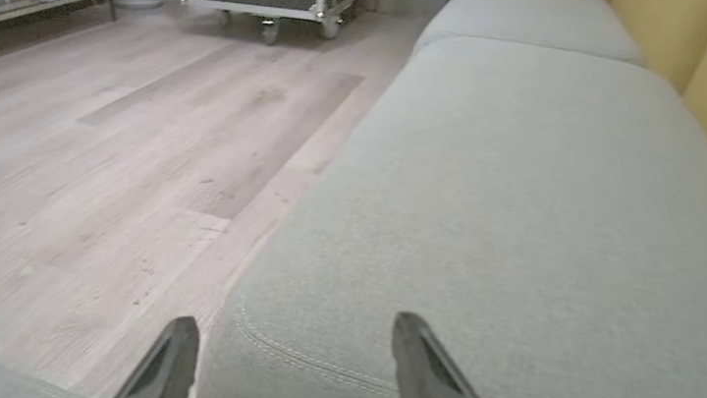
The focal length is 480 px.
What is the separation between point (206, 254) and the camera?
3.265 ft

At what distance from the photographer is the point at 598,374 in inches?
14.63

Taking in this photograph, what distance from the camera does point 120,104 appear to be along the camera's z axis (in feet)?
5.41

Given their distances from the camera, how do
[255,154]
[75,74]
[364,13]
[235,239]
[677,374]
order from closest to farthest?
1. [677,374]
2. [235,239]
3. [255,154]
4. [75,74]
5. [364,13]

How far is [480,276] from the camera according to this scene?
1.458 ft

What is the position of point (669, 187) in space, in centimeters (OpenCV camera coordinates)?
(39.1, -1.1, 66.6)

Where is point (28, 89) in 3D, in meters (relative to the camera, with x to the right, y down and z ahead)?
(-1.166, -0.402, 1.701)

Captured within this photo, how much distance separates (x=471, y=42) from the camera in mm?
1210

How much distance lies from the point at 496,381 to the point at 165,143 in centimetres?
129.0

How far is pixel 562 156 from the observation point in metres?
0.69

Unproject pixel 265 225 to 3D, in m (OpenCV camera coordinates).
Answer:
(-0.202, 0.059, 1.109)

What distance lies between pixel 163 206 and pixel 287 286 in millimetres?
813

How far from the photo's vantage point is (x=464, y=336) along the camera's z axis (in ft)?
1.28

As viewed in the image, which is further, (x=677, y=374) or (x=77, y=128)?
(x=77, y=128)

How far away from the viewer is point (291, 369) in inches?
14.92

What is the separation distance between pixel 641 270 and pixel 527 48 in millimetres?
804

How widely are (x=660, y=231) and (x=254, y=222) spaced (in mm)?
784

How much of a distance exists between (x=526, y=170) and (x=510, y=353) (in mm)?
310

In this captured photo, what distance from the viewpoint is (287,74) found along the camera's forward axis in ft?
6.69

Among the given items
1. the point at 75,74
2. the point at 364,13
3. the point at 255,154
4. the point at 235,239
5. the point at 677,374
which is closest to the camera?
the point at 677,374

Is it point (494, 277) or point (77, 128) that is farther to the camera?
point (77, 128)

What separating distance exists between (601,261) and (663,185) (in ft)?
0.79

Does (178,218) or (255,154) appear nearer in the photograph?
(178,218)
